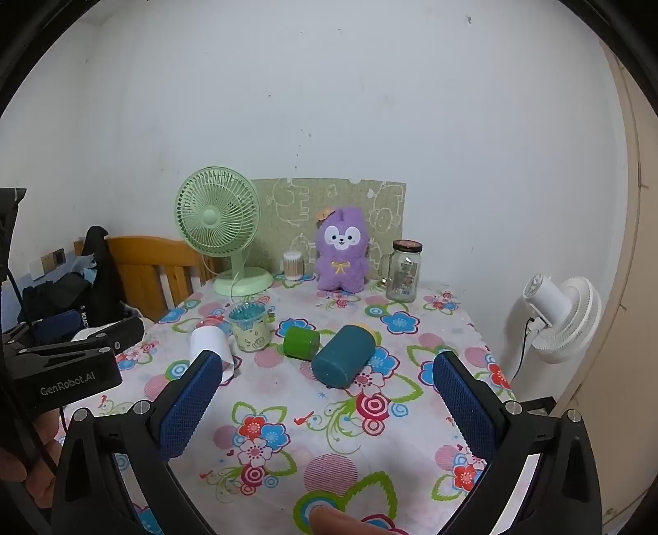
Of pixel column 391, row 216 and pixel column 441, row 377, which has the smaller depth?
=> pixel column 441, row 377
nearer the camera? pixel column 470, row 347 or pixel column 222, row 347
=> pixel column 222, row 347
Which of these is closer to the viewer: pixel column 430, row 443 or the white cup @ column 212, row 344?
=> pixel column 430, row 443
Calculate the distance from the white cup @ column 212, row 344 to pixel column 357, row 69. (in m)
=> 0.753 m
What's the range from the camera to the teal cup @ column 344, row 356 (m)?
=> 0.347 m
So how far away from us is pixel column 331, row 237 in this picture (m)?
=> 0.640 m
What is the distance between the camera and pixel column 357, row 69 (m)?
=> 0.522 m
